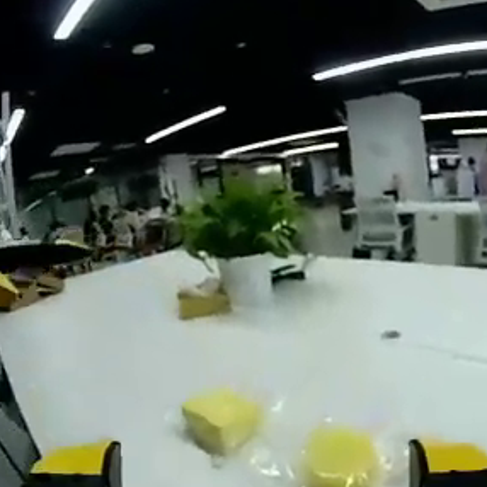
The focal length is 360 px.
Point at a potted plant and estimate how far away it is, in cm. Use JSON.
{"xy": [244, 225], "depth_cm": 88.6}
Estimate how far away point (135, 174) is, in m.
5.404
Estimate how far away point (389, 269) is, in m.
1.119
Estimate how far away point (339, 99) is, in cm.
511.3
